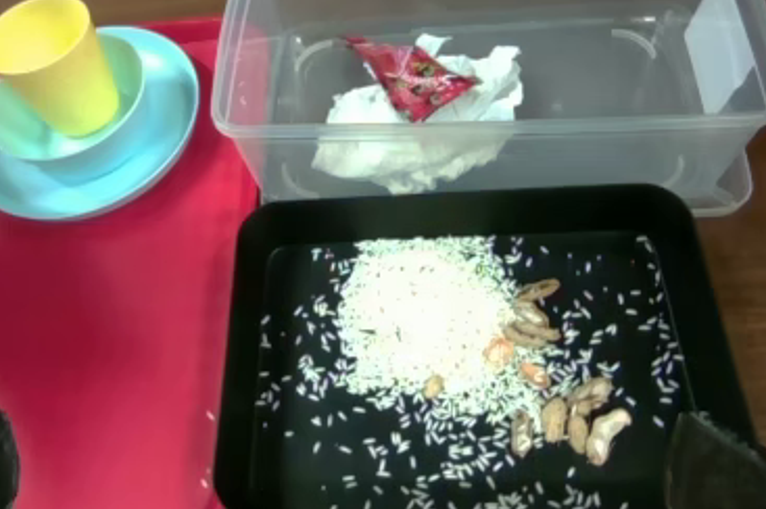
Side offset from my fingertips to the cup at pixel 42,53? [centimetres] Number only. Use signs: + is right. -20.8
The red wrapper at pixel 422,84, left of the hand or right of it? right
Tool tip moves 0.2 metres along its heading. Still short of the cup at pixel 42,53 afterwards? Yes.
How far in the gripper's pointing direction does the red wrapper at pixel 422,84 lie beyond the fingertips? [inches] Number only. 14.4
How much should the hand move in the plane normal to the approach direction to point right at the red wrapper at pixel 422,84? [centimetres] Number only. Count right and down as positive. [5.2, 4.9]
